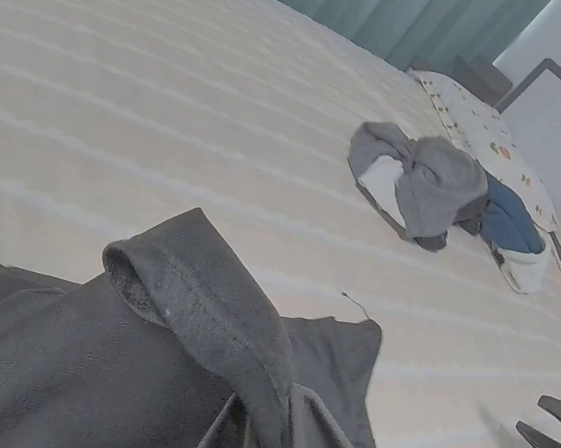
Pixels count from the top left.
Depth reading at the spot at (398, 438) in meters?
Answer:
about 0.274 m
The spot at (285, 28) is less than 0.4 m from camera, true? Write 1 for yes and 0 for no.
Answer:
0
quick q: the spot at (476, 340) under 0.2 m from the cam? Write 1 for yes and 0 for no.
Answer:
0
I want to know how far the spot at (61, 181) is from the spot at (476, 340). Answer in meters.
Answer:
about 0.555 m
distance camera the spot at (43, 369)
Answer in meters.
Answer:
about 0.157 m
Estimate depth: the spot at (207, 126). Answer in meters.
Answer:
about 0.411 m
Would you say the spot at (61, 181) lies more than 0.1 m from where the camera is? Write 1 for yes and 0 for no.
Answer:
1
